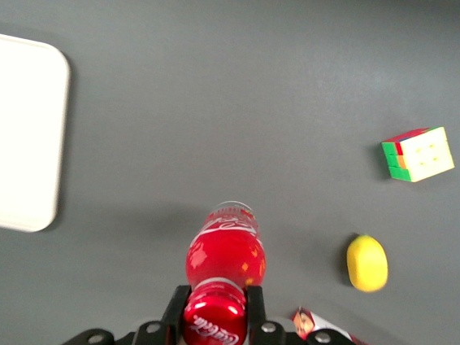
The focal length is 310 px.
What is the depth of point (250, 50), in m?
0.43
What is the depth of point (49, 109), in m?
0.44
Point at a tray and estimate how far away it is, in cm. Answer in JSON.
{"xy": [12, 130], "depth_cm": 44.7}
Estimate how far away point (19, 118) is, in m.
0.44
